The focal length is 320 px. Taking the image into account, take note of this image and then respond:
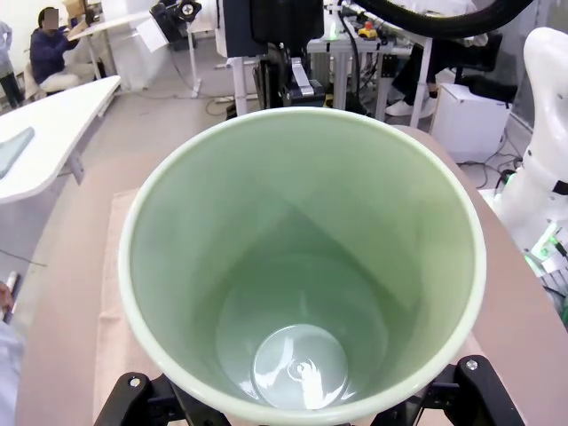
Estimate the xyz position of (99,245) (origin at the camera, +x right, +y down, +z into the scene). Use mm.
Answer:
(-228, 33, 353)

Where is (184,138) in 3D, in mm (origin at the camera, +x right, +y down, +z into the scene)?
(-738, -587, 2257)

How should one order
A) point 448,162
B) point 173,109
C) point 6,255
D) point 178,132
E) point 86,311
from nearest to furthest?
point 86,311, point 448,162, point 6,255, point 178,132, point 173,109

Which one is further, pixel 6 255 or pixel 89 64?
pixel 89 64

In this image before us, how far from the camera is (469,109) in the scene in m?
1.665

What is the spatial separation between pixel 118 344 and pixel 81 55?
3621 mm

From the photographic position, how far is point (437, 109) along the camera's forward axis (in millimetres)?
1861

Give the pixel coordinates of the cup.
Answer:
(302, 265)

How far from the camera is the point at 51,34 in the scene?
2027 millimetres

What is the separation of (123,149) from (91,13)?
5.779 ft

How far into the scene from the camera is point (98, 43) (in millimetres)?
2604

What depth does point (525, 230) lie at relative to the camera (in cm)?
47.1

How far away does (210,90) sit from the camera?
9.534 feet

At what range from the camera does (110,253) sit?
34.3cm

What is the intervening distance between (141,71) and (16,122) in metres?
2.661

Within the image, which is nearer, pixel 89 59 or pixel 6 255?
pixel 6 255

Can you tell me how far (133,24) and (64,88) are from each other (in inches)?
35.82

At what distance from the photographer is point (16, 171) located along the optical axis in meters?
0.528
